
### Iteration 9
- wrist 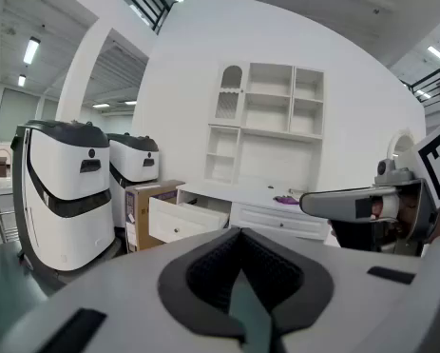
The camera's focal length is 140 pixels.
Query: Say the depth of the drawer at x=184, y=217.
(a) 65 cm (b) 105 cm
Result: (a) 65 cm
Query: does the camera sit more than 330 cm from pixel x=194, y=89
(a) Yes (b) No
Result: (b) No
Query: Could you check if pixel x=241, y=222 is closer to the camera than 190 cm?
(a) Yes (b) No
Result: (a) Yes
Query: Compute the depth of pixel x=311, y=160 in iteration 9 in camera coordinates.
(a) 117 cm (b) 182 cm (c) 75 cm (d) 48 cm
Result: (a) 117 cm

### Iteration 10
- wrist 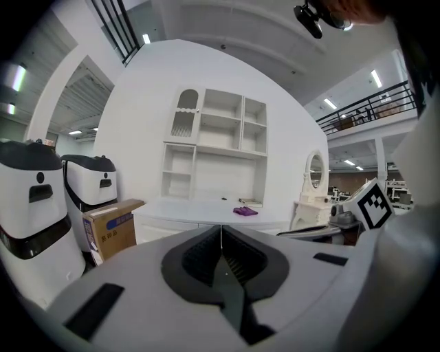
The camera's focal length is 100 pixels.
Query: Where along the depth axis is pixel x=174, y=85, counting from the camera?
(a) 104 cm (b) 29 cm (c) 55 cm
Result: (a) 104 cm
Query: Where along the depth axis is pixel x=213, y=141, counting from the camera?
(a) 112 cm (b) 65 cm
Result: (a) 112 cm
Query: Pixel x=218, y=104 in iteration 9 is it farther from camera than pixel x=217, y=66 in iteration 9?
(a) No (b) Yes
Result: (a) No
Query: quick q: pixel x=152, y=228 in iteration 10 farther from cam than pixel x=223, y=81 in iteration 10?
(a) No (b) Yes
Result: (a) No
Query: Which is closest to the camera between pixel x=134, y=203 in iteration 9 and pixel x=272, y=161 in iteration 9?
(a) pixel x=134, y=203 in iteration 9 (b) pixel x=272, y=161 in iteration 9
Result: (a) pixel x=134, y=203 in iteration 9
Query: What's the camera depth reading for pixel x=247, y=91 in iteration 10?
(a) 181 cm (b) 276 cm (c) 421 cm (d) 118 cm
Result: (d) 118 cm
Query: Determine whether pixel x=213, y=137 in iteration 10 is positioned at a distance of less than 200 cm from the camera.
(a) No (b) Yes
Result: (b) Yes
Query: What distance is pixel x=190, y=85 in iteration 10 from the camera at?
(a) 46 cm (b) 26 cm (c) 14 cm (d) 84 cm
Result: (d) 84 cm
